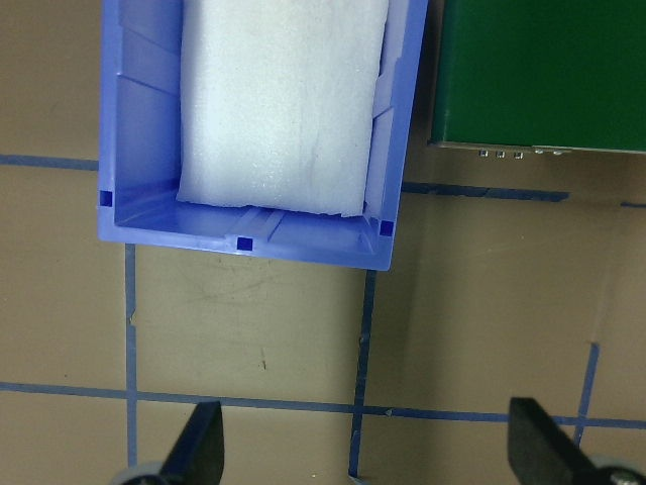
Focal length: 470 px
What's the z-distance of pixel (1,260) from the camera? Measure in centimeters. 46.2 cm
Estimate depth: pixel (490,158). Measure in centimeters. 44.5 cm
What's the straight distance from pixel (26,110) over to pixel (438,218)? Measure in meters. 0.401 m
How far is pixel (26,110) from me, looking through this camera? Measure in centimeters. 43.3 cm
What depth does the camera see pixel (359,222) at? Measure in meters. 0.423 m
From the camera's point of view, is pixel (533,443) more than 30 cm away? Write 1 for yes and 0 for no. 0
